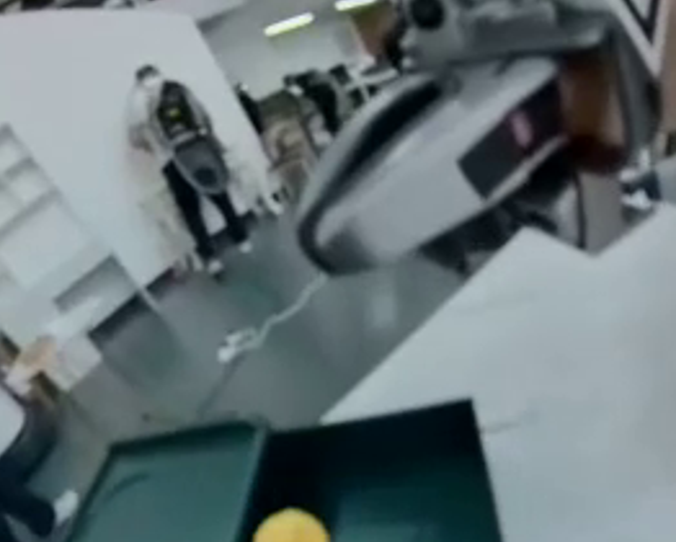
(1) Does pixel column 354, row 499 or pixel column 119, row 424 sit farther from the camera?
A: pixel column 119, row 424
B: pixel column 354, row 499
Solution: A: pixel column 119, row 424
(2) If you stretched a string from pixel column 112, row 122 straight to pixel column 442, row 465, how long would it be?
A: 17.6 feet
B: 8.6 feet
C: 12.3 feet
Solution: C: 12.3 feet
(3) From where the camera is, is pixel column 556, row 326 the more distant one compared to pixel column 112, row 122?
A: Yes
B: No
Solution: B: No
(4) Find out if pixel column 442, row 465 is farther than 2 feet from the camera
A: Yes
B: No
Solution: B: No
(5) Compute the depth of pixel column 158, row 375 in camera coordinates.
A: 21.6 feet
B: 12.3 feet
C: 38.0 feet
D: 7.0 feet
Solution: D: 7.0 feet
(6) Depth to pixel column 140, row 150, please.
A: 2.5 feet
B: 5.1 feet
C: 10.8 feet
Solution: C: 10.8 feet
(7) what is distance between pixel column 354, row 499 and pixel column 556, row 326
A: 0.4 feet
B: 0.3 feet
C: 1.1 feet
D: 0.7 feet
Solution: D: 0.7 feet
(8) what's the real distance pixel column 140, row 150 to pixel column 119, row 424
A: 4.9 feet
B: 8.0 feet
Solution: B: 8.0 feet
